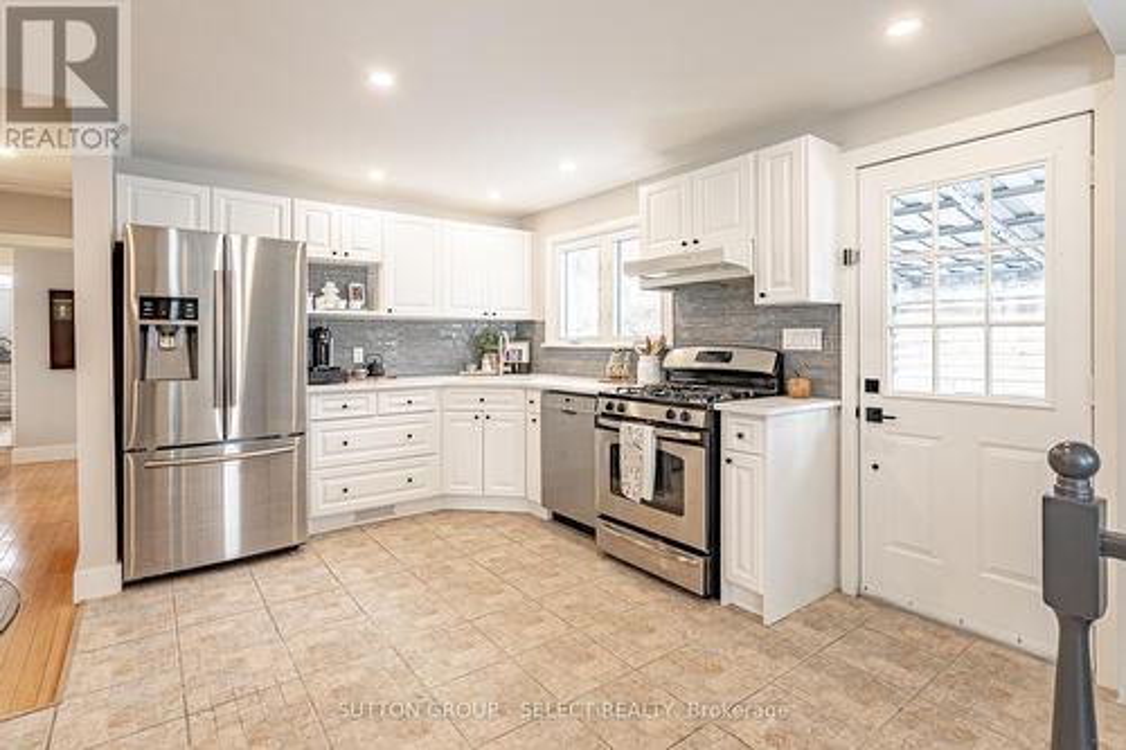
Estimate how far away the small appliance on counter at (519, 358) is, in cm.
528.5
